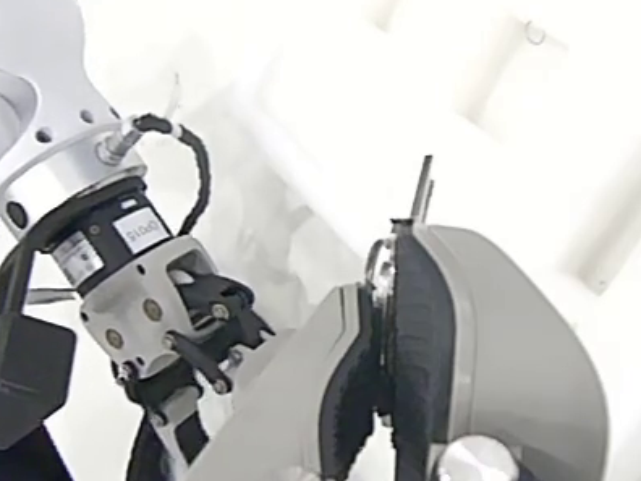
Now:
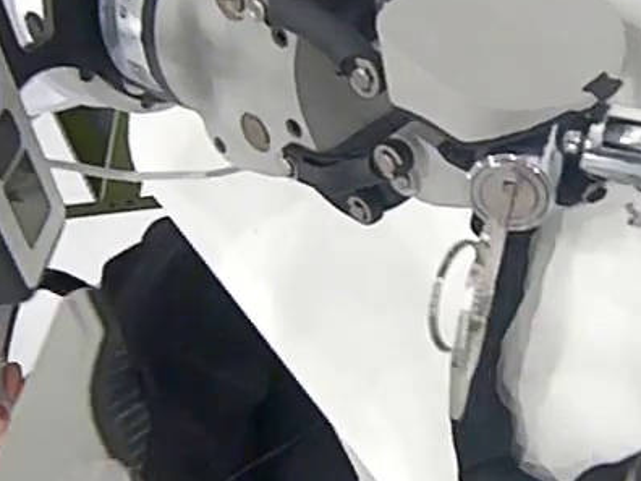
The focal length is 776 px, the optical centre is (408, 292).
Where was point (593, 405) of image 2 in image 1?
hidden
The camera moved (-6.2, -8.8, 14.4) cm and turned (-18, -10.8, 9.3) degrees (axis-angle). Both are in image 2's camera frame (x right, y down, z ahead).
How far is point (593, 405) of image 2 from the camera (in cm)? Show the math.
Same point in image 1: hidden, so can't triangulate
Estimated depth ≈ 32.0 cm
